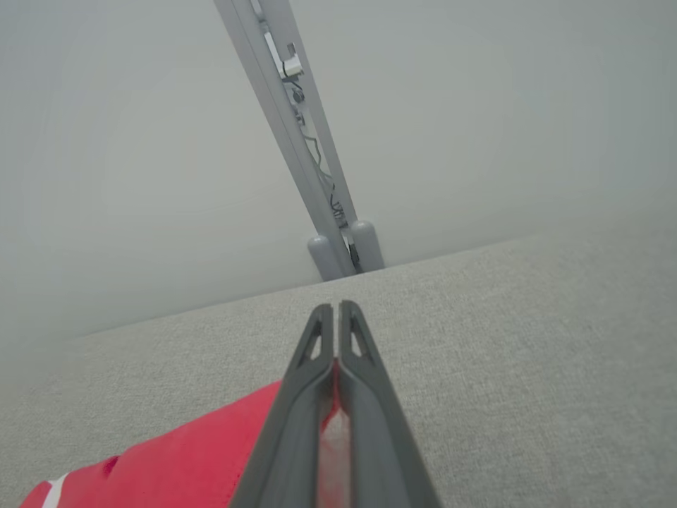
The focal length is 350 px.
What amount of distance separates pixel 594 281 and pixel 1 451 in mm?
445

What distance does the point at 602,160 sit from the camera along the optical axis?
0.466 metres

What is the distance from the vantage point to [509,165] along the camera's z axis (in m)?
0.474

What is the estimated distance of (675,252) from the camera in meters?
0.204

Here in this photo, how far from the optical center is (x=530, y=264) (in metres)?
0.233

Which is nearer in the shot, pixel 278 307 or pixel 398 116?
pixel 278 307

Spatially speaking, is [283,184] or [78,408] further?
[283,184]

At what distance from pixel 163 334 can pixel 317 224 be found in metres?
0.291

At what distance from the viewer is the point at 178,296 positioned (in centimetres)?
64.3

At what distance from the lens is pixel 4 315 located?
0.683m

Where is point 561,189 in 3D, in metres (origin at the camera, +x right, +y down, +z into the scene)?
(0.310, -0.090, 0.492)

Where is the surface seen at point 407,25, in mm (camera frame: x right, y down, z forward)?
(73, -244, 389)

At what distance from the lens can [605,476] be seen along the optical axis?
13.0 cm

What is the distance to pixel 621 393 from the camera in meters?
0.153

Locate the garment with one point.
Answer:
(185, 458)

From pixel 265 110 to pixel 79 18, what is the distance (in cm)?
21.7

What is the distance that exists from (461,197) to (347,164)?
0.169m

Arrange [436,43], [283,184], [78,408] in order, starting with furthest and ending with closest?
[283,184]
[436,43]
[78,408]
